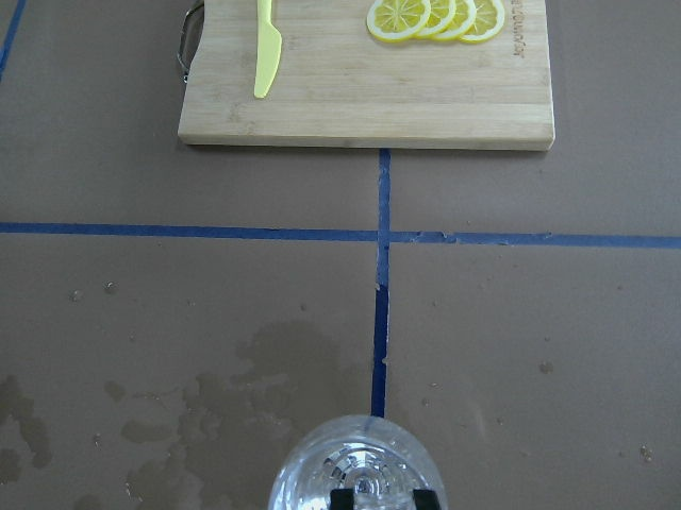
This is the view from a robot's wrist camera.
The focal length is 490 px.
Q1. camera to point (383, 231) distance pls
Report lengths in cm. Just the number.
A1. 41.7

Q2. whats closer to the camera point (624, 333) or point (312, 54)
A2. point (624, 333)

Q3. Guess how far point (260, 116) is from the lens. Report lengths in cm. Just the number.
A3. 44.3

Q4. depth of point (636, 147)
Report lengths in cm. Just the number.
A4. 42.1

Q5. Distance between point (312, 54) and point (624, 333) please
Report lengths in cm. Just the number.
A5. 35.6

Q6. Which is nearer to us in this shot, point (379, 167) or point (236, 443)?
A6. point (236, 443)

